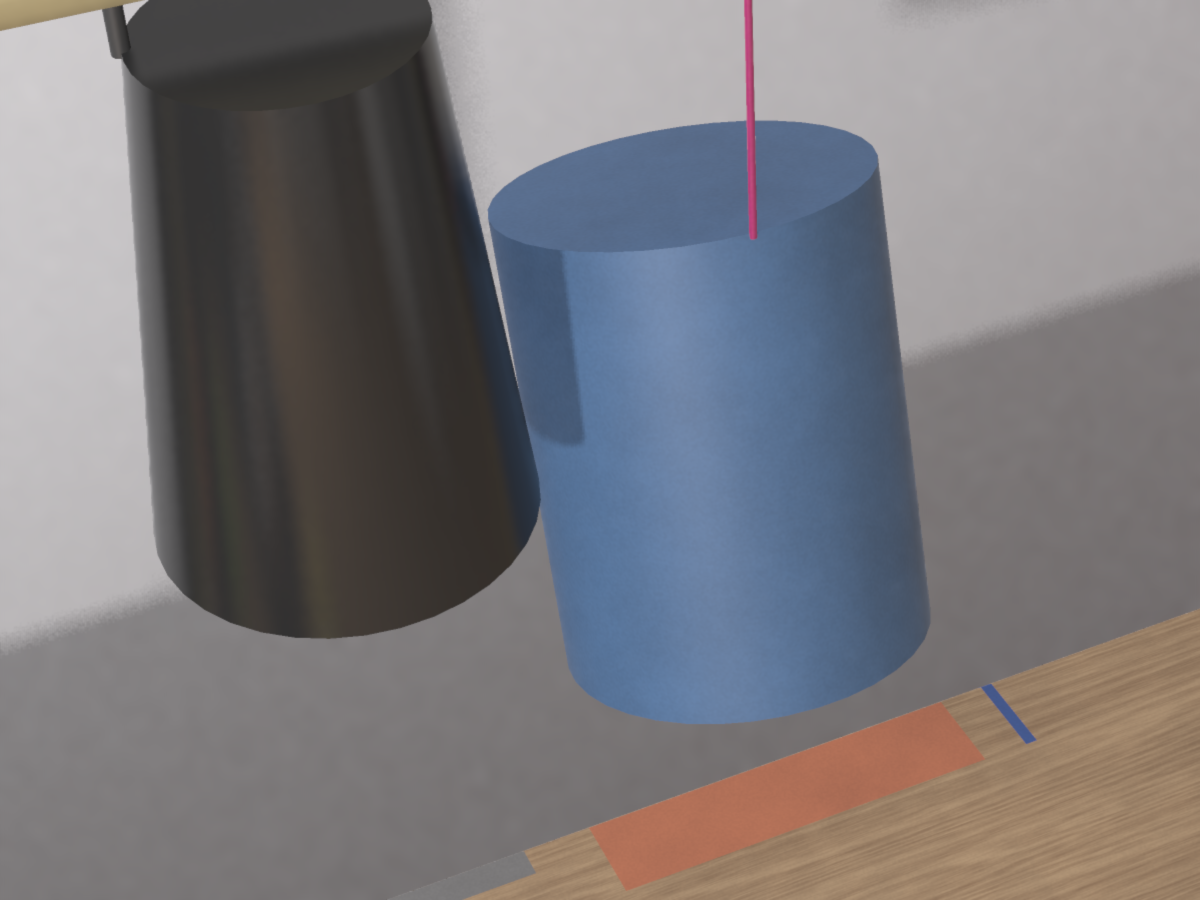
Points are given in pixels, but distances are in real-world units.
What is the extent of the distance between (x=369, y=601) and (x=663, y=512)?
0.078 meters

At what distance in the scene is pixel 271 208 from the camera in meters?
0.417

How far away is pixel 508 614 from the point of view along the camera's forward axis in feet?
3.881

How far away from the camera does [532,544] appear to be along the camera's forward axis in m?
1.164

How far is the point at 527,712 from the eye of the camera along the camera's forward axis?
48.22 inches

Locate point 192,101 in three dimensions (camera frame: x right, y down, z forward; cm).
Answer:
(-6.4, -5.5, 41.1)

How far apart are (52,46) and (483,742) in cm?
43.1

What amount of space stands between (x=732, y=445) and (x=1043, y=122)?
0.674 meters

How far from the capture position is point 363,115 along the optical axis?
41.3cm

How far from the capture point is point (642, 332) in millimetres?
499

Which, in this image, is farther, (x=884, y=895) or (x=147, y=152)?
(x=884, y=895)

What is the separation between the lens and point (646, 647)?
53.0cm

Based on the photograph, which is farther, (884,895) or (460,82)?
(460,82)

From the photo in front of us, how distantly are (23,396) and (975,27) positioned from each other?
0.422m

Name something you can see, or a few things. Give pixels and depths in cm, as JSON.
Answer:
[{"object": "cup", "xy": [317, 319], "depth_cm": 42.8}]

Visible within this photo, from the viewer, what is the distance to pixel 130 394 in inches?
40.54

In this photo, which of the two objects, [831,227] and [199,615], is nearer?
[831,227]

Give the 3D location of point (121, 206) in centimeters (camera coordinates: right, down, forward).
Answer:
(-18.0, -9.2, 97.9)
